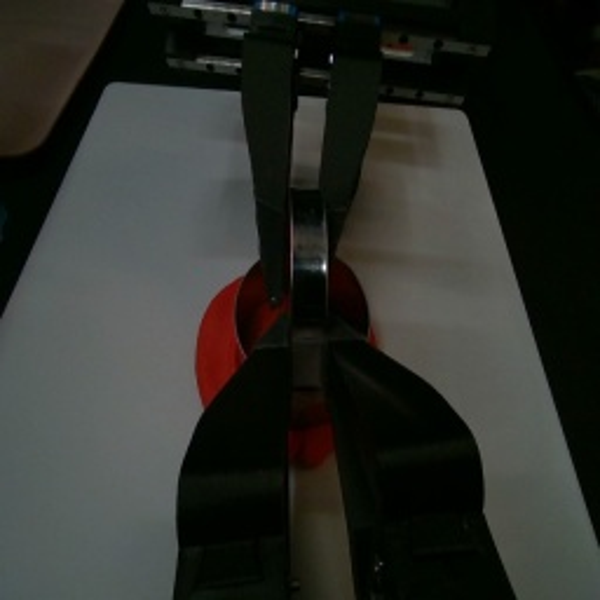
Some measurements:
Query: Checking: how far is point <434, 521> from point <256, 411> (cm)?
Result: about 4.5 cm
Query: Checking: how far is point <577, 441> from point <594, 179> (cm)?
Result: about 16.5 cm
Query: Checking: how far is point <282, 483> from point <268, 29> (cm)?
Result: about 15.1 cm
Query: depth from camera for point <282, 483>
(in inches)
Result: about 2.8 in
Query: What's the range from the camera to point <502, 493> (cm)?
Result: about 17.3 cm
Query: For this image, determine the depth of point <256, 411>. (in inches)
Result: about 3.7 in
